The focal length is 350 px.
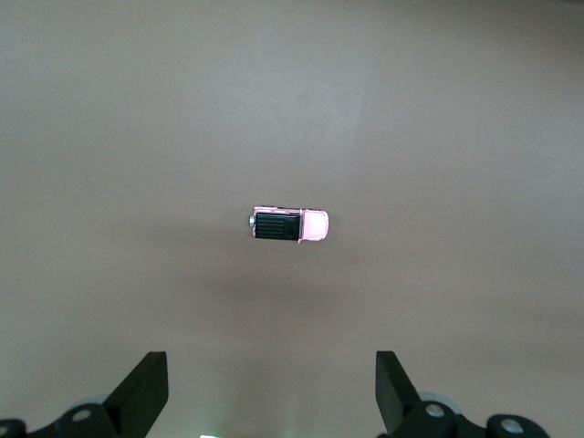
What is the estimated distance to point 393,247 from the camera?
2.069ft

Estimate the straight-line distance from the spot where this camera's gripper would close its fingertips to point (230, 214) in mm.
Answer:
462

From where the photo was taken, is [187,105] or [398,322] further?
[398,322]

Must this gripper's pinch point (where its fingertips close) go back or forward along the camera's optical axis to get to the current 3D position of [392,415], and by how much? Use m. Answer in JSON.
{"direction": "back", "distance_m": 0.041}

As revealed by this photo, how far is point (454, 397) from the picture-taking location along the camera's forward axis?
69.2cm

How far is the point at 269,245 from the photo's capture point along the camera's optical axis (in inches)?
24.49

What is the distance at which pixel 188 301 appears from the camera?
63.4cm

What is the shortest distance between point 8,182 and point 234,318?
17.40 inches

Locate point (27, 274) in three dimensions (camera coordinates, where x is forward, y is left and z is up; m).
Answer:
(0.613, 0.467, -0.090)

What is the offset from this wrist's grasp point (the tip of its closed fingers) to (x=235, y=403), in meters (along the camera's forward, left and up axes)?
(0.512, 0.103, -0.285)

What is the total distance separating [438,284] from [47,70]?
74.9 centimetres

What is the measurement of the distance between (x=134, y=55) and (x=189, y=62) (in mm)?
86

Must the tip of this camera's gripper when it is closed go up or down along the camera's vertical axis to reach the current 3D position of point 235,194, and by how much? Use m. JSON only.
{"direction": "up", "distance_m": 0.110}

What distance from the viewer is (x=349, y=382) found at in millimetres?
677

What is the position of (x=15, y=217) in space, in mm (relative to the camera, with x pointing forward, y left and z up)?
(594, 473, 9)

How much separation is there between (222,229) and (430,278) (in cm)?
38.5

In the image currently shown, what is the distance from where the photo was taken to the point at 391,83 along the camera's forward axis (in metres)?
0.578

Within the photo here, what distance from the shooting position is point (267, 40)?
0.558 meters

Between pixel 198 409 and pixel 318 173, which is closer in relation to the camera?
pixel 318 173

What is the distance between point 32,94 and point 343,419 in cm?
79.5

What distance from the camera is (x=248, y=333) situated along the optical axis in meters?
0.650

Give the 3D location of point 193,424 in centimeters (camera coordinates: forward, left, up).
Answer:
(68.1, 19.6, -39.2)

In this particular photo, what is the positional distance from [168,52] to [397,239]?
19.33 inches

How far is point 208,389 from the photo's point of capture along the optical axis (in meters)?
0.668

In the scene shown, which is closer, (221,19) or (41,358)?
(221,19)
